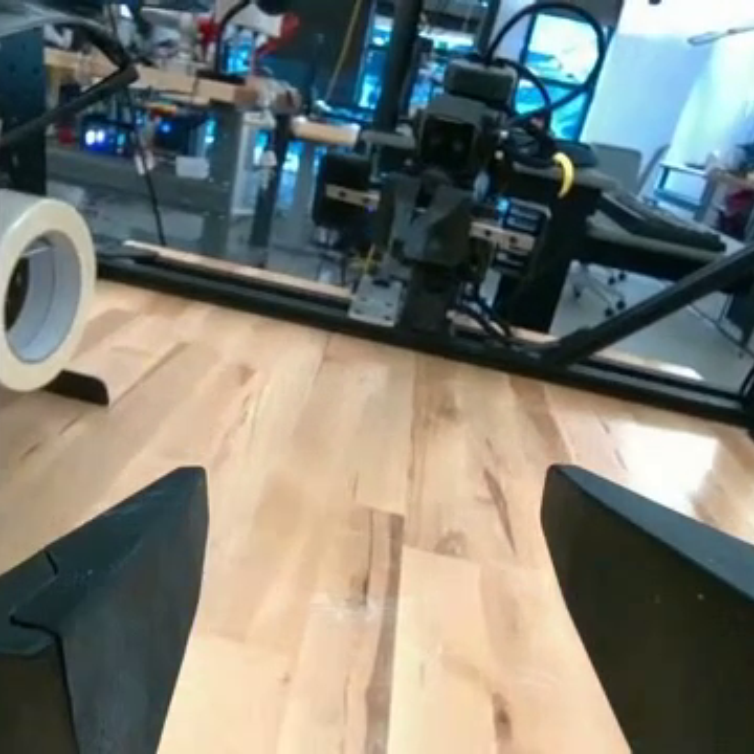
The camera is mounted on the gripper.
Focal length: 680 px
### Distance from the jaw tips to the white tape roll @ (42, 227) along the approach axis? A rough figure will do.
That'd be 11 inches.

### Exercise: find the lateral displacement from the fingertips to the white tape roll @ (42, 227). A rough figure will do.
Around 6 inches left.

